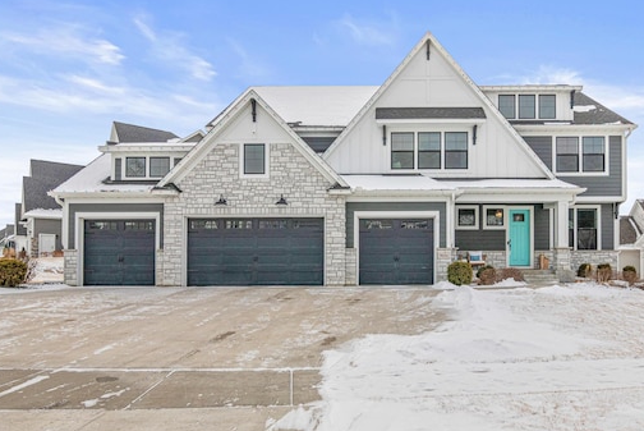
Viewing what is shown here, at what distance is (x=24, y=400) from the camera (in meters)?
5.62

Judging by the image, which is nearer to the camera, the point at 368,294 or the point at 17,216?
the point at 368,294

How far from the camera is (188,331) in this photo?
9.64m

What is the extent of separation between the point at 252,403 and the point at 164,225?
13511 millimetres

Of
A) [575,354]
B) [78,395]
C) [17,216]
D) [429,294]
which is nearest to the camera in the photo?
[78,395]

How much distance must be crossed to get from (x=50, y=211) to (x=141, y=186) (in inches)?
795

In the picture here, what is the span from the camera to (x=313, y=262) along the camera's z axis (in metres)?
17.5

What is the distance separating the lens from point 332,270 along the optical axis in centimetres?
1724

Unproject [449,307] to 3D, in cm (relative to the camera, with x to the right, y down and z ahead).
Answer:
(293, 212, 1157)

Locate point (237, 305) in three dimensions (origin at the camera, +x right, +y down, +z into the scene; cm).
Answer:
(-218, 230, 1298)

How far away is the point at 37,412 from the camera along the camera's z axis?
5.22 meters

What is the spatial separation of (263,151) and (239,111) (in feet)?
5.20

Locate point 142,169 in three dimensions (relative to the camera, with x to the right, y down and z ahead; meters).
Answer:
(-7.11, -1.82, 20.25)

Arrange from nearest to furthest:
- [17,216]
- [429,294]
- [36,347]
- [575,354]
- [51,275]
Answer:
[575,354] < [36,347] < [429,294] < [51,275] < [17,216]

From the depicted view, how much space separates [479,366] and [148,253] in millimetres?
14490

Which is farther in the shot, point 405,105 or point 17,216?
point 17,216

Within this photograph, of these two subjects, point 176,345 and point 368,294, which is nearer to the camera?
point 176,345

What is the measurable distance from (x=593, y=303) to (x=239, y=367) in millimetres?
8378

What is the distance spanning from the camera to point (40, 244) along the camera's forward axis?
115 ft

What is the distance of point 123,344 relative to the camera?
8509 mm

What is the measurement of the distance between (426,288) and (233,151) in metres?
8.06

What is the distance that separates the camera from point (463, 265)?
1640cm

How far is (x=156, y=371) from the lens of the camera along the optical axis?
6.84 meters
